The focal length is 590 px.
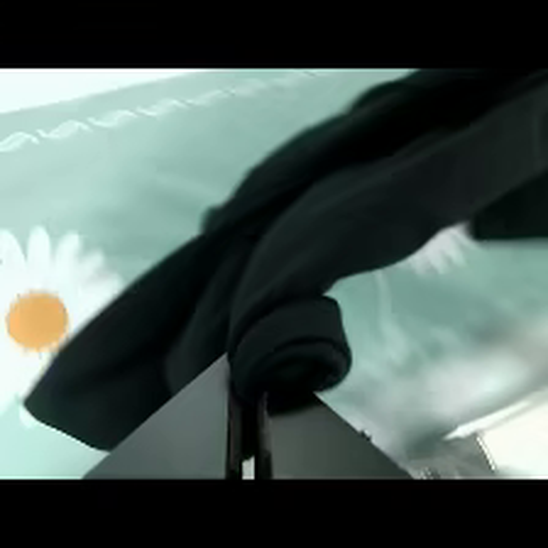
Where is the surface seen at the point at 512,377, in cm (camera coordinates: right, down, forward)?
(21.3, 7.8, 48.6)

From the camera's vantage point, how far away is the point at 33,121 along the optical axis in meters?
0.374

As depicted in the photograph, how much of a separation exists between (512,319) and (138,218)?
31.7 cm

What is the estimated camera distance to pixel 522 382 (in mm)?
488

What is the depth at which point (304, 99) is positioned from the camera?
437 millimetres

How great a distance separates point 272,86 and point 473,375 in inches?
10.89

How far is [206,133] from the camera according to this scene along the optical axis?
1.348 ft

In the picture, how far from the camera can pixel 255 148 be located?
42.2cm

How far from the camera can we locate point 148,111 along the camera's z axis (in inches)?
15.68

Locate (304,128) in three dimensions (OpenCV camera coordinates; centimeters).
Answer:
(3.6, -11.5, 43.5)

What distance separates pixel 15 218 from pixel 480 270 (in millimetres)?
355

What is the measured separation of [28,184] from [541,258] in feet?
1.357

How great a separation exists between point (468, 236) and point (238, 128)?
208 millimetres

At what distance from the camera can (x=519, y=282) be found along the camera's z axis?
1.624 feet

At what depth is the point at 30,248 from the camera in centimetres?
36.7

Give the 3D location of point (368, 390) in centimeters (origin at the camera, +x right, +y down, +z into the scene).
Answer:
(8.5, 8.1, 44.4)

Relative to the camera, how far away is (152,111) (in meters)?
0.399

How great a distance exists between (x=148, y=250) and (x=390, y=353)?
200 millimetres
